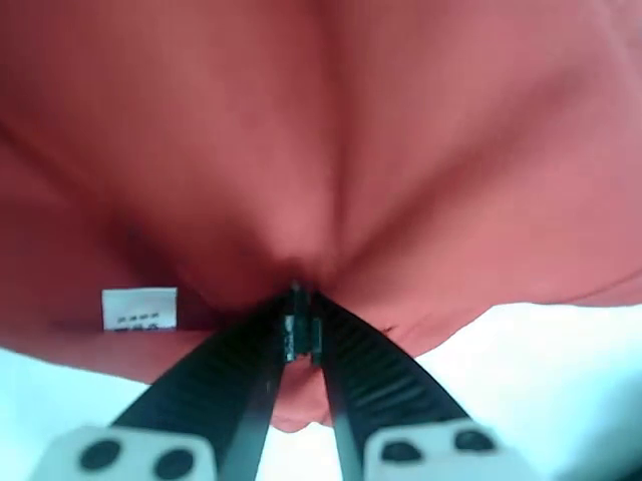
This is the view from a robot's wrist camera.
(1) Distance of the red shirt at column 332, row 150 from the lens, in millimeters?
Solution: About 121 mm.
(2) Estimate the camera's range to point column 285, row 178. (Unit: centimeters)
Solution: Roughly 12.4 cm.
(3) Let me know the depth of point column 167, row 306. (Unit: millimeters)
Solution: 143 mm, roughly.
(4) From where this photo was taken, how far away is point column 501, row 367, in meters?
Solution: That's 0.150 m.
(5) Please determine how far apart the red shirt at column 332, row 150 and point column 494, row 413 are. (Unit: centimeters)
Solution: Estimated: 11.1 cm.
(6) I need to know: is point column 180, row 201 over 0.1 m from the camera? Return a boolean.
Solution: true
